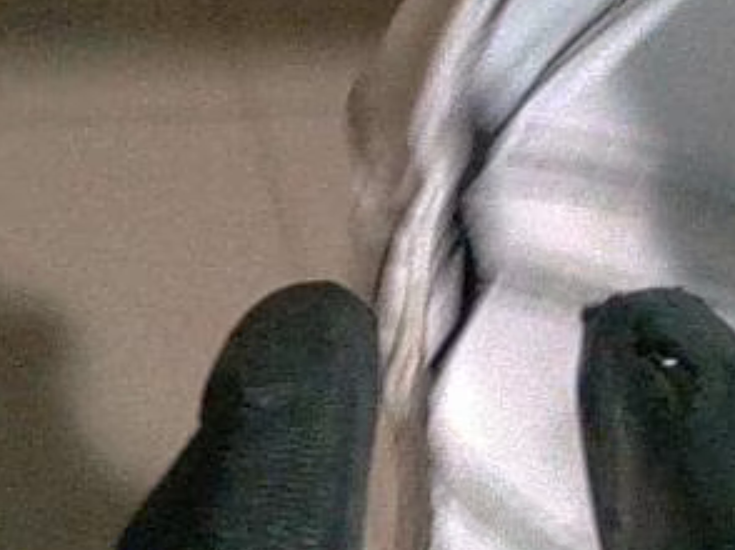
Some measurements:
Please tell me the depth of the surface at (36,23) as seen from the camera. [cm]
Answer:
That's 90.7 centimeters.
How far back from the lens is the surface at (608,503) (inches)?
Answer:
Its depth is about 3.3 inches.
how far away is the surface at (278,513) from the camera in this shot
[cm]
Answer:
Roughly 6.6 centimeters.
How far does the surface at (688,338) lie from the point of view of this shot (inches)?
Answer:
Its depth is about 3.3 inches.
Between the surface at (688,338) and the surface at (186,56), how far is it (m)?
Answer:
My estimate is 0.893 meters.
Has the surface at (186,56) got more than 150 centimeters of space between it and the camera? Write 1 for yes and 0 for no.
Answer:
0
